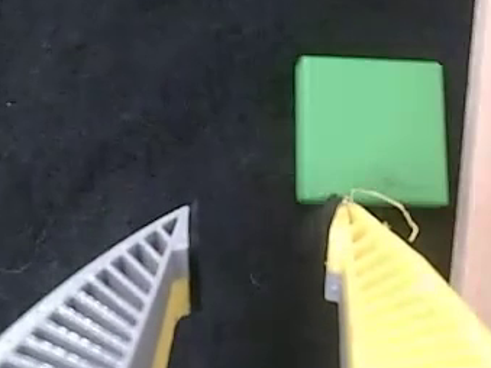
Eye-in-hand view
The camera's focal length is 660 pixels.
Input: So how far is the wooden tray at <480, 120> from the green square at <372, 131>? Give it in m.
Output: 0.027
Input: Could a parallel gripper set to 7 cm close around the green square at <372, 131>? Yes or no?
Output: Yes.
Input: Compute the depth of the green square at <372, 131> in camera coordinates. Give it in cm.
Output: 15.5
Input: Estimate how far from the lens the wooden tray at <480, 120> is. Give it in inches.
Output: 6.2
